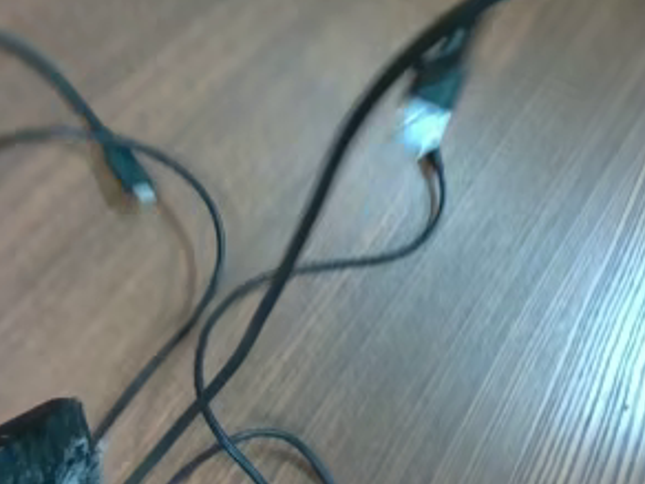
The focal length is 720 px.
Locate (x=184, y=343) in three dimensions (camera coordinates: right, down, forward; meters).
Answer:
(-0.058, 0.044, 0.331)

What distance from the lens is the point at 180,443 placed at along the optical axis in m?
0.32

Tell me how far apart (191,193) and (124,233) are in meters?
0.04

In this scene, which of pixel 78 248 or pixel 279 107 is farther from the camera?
pixel 279 107

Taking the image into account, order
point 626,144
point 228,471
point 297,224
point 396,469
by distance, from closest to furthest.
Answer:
1. point 228,471
2. point 396,469
3. point 297,224
4. point 626,144

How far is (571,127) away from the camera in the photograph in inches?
17.74

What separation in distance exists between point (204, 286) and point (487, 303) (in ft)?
0.49

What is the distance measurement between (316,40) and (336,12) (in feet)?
0.09

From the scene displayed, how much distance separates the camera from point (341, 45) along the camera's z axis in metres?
0.41

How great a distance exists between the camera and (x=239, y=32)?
0.39m

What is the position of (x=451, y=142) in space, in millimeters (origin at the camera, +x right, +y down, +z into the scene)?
(76, -59, 415)

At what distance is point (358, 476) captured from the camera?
335 millimetres

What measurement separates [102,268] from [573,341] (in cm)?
24.9

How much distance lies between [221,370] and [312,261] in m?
0.07

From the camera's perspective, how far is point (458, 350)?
0.37 metres

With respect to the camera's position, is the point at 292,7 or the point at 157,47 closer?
the point at 157,47

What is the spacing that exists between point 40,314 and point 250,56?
16.6 cm

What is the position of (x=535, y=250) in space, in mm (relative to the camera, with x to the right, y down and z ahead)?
(125, 5, 409)

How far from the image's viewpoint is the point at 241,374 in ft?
1.10

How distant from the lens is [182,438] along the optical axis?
12.53 inches

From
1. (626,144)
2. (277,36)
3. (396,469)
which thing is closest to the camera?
(396,469)

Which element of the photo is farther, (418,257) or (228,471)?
(418,257)

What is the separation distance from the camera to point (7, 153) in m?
0.33
